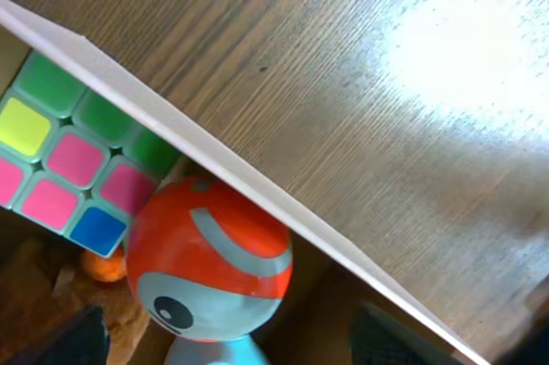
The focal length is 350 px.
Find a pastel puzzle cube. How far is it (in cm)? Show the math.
Position in the image: (76, 156)
Opposite edges: (50, 142), (101, 172)
Apparent size = √((101 − 50)² + (172 − 142)²) = 59 px
True size ≈ 1.9 cm
Depth = focal length × true size / apparent size = 350 × 1.9 / 59 = 11.3 cm
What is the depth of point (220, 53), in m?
0.17
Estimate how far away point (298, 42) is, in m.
0.17
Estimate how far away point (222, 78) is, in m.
0.17
